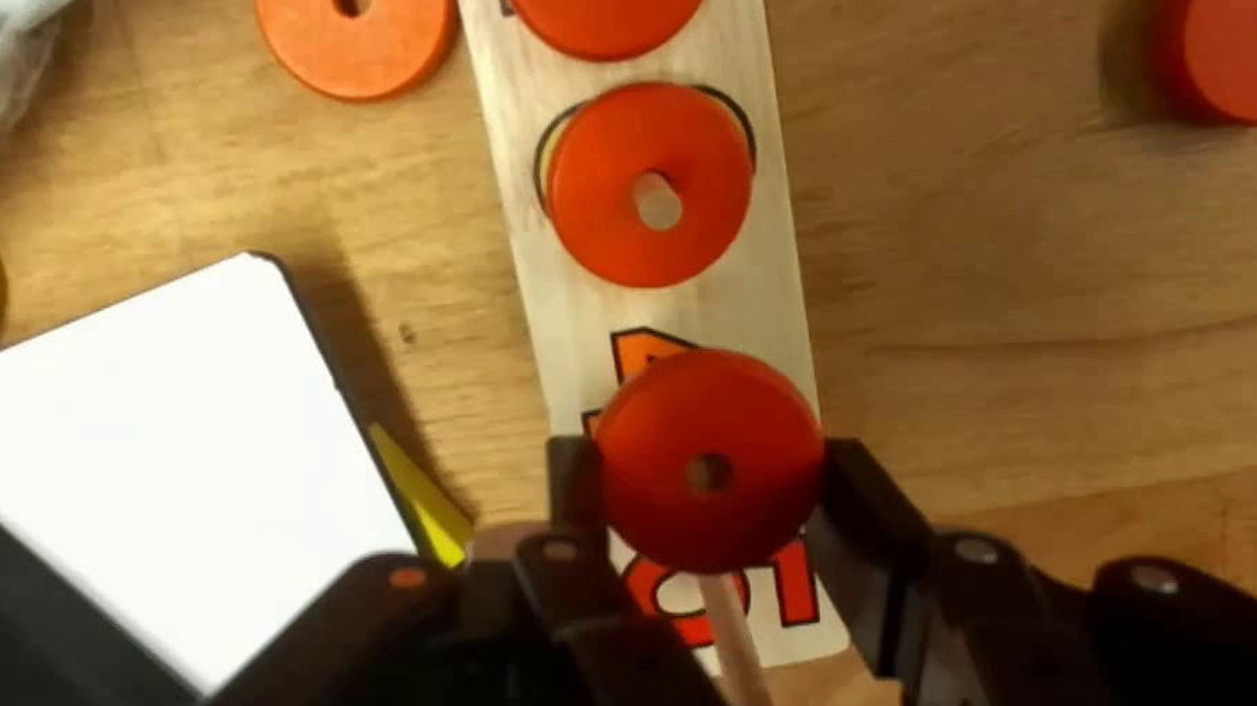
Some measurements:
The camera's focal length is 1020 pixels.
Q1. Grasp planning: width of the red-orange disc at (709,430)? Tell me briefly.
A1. For the red-orange disc at (709,430), the width is 34 mm.

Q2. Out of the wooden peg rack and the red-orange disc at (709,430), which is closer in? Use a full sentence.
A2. The nearer to the camera, of the wooden peg rack and the red-orange disc at (709,430), is the red-orange disc.

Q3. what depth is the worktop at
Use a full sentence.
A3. In this image, the depth of the worktop is roughly 207 mm.

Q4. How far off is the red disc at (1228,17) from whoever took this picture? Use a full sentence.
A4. The red disc at (1228,17) has a depth from the camera of 183 mm.

